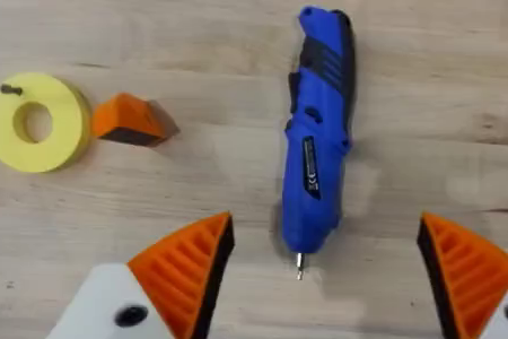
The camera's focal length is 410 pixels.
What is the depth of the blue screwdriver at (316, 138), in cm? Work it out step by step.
Physical size ≈ 5.4 cm
Opposite edges: (285, 137), (350, 141)
Size in the image = √((350 - 285)² + (141 - 137)²) = 65 px
Distance = focal length × physical size / size in the image = 410 × 5.4 / 65 = 34.1 cm
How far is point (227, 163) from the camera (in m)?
0.377
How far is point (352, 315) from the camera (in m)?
0.380
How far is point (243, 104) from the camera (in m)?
0.374
